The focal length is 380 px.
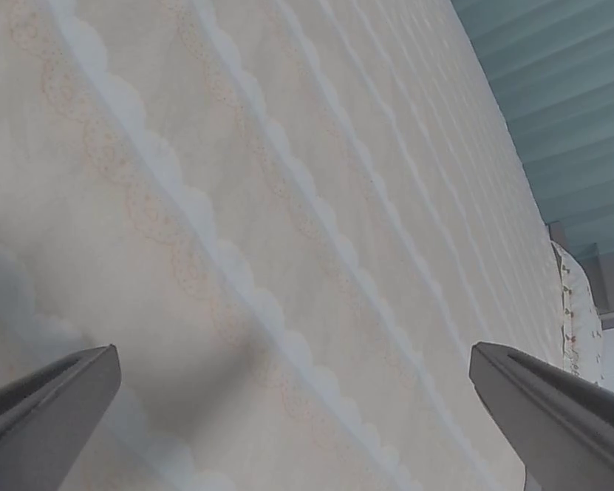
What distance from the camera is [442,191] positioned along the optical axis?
0.41 metres

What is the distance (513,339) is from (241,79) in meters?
0.55

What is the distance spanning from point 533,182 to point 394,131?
1502 mm

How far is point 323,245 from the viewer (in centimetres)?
22.5

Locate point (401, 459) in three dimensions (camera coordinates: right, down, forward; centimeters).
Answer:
(6.5, 15.0, 25.4)

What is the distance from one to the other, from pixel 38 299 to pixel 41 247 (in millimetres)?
17

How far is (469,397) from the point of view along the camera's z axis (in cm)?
36.9

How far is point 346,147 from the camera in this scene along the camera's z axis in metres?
0.26

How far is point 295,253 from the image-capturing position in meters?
0.20

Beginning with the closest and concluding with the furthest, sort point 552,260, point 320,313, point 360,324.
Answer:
point 320,313 → point 360,324 → point 552,260

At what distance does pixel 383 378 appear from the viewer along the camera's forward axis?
0.25 metres

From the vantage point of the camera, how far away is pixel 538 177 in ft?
4.92

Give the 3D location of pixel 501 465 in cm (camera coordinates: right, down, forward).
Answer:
(23.8, 28.2, 43.2)

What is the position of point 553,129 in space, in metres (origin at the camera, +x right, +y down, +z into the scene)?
(0.998, -0.427, 1.343)

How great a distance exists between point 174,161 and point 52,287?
71mm

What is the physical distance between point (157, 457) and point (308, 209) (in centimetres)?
14.4

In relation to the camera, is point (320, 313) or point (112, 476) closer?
point (112, 476)

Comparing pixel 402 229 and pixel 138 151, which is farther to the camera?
pixel 402 229

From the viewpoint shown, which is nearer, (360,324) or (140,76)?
(140,76)

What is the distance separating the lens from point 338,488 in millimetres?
201

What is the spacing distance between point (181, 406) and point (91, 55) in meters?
0.14

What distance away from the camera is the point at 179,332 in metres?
0.15

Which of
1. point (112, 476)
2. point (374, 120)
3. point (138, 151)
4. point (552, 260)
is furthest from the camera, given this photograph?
point (552, 260)
